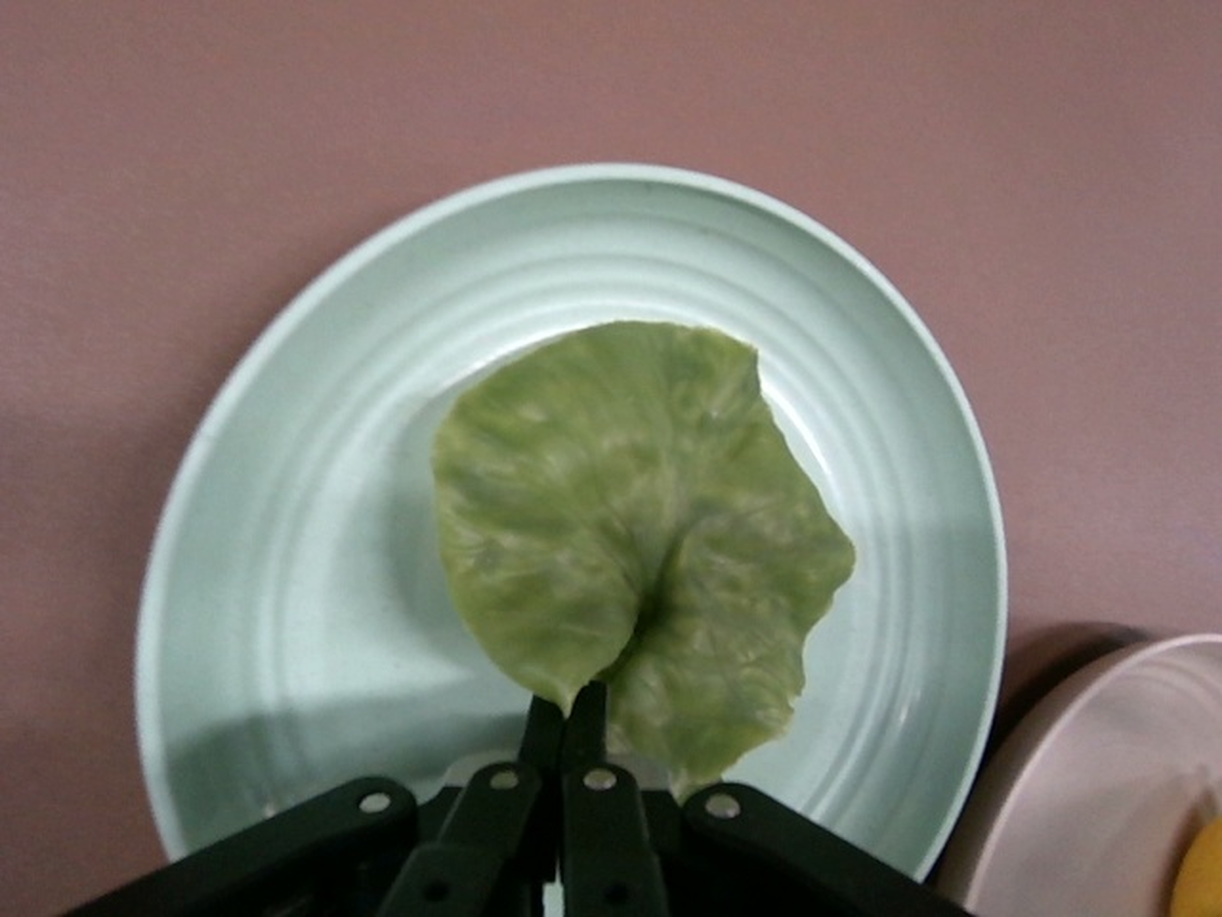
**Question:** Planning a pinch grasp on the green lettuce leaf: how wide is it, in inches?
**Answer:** 3.1 inches

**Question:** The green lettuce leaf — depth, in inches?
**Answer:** 6.2 inches

